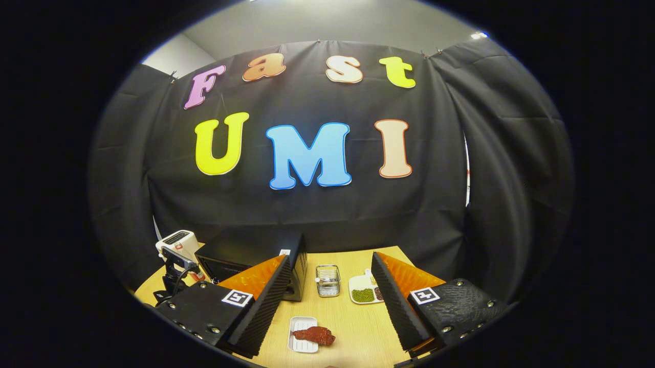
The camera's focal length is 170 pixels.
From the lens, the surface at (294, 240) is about 50 cm away.
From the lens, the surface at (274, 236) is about 52 cm away.
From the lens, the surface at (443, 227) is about 64 cm away.
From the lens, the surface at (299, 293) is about 38 cm away.
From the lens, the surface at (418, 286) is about 7 cm away.
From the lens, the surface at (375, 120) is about 63 cm away.
